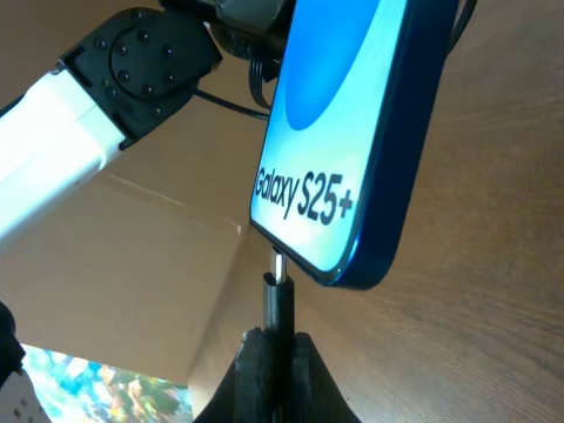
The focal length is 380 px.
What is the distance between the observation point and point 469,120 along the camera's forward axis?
13.93 inches

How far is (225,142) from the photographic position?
0.916 meters

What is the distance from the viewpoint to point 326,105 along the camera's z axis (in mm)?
79

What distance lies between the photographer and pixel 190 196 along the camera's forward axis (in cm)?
91.2

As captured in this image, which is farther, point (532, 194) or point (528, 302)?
point (532, 194)

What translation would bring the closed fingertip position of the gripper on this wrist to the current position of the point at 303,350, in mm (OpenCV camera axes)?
(4, -5, -13)

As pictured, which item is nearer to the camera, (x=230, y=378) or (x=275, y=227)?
(x=230, y=378)

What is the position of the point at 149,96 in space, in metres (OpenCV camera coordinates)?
(-0.078, -0.067, 0.225)

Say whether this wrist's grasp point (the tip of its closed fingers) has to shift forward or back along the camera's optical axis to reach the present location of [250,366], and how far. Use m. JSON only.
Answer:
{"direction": "back", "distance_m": 0.019}

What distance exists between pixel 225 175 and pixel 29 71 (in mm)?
449

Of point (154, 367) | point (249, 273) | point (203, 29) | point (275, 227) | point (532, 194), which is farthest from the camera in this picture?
point (154, 367)

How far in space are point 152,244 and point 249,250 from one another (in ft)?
0.768

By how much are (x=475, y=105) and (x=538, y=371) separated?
24.1cm

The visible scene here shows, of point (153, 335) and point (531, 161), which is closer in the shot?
point (531, 161)

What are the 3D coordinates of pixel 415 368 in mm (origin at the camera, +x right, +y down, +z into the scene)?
(104, 122, 295)

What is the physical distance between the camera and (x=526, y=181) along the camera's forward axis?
269 millimetres

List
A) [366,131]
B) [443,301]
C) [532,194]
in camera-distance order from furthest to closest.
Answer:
[443,301], [532,194], [366,131]

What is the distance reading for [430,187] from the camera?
36.7 centimetres

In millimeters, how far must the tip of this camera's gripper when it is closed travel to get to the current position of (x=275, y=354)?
12

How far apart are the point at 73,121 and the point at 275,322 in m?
0.203

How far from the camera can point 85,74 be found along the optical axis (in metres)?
0.220

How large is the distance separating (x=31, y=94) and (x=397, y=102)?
0.785 feet

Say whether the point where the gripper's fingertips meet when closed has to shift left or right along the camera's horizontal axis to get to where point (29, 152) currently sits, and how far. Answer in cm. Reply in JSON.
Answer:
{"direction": "left", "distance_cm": 15.3}

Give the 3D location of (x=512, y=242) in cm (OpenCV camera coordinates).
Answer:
(16.0, 2.2, 26.1)

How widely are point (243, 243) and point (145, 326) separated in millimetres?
303

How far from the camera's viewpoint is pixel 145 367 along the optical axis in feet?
3.015

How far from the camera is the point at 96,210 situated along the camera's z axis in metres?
0.859
